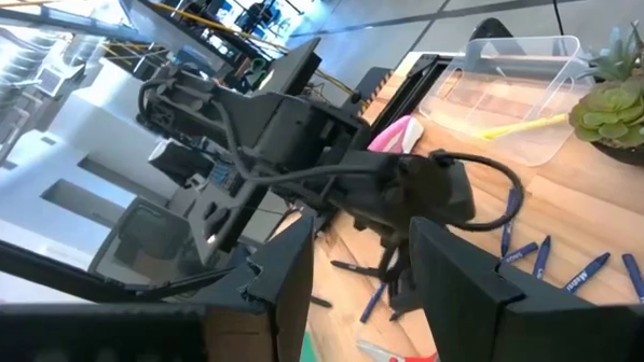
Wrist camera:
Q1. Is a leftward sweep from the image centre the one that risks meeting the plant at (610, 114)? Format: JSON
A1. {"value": "no"}

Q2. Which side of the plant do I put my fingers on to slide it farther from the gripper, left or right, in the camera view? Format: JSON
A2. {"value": "left"}

